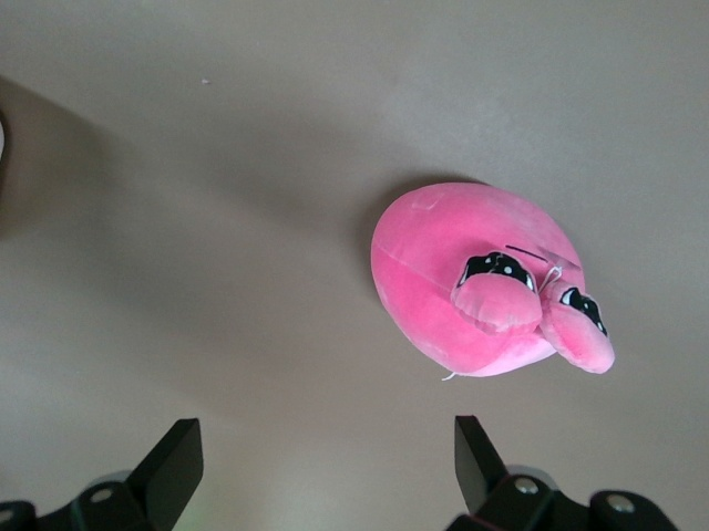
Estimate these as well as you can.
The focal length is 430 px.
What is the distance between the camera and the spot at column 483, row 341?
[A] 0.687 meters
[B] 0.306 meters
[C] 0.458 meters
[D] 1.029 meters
[B]

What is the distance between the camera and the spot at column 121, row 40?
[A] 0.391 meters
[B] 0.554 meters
[A]

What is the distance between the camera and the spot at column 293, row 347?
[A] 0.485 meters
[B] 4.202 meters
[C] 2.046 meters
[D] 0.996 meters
[A]

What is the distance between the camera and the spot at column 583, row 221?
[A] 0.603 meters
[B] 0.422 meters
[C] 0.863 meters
[B]

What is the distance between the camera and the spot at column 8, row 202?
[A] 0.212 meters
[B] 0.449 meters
[B]

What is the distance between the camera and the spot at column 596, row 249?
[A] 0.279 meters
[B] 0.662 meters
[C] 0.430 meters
[C]

